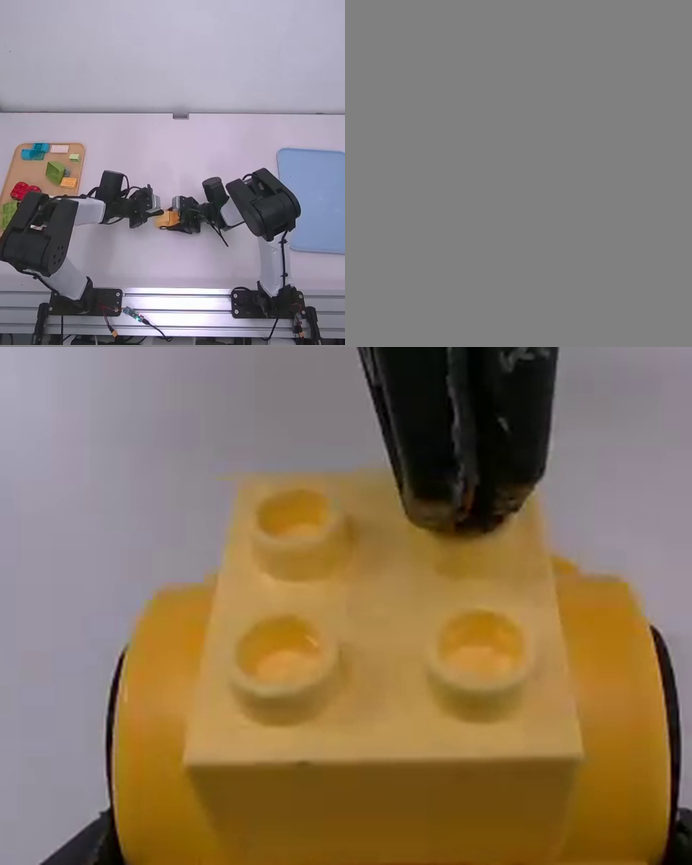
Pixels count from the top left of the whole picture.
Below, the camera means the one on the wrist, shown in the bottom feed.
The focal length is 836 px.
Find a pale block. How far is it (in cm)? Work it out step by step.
Position in the image: (385, 783)
Opposite edges: (201, 671), (567, 665)
Size in the image = sqrt((567 - 201)**2 + (671 - 665)**2) = 366 px
Real size ~ 3.1 cm
Depth = focal length * real size / size in the image = 836 * 3.1 / 366 = 7.1 cm
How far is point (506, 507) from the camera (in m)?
0.07
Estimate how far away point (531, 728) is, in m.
0.07
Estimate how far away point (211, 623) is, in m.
0.07
